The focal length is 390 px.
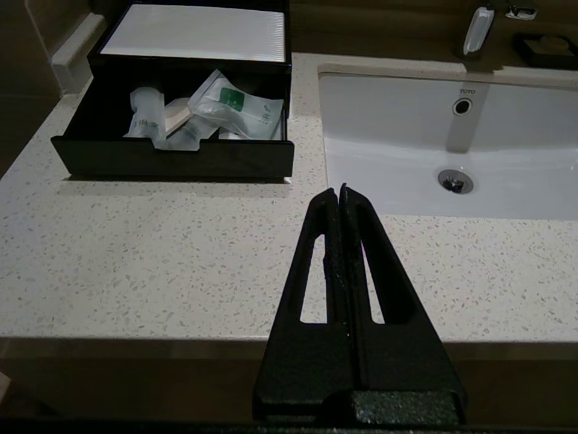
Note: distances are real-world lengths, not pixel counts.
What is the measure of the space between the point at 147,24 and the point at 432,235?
0.407m

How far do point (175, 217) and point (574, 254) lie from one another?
1.219ft

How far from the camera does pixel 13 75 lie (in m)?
0.461

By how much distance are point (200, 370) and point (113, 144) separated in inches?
8.35

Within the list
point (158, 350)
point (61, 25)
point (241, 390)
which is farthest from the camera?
point (61, 25)

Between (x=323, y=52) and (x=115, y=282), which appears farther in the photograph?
(x=323, y=52)

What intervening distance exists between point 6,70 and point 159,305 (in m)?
0.358

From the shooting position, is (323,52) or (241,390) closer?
(241,390)

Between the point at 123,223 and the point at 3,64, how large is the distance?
26.7cm

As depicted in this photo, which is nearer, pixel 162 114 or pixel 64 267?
pixel 64 267

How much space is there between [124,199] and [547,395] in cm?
47.1

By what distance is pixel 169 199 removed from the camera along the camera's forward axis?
375 millimetres

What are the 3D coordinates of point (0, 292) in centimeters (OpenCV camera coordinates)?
(-21.9, 5.8, 30.4)

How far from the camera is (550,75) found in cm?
59.9

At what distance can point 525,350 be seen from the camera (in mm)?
301

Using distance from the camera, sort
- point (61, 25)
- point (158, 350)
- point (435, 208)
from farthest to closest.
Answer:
point (435, 208)
point (61, 25)
point (158, 350)

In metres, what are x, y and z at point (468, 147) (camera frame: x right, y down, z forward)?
(0.318, -0.123, 0.676)

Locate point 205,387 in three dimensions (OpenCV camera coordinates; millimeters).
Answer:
(-79, 164, 374)

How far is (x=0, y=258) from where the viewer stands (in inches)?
12.74

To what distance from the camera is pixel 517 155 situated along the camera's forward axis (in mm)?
670

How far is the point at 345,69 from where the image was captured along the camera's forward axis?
0.585 meters

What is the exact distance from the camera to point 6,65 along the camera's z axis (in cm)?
45.3

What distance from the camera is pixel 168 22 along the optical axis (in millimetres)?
482
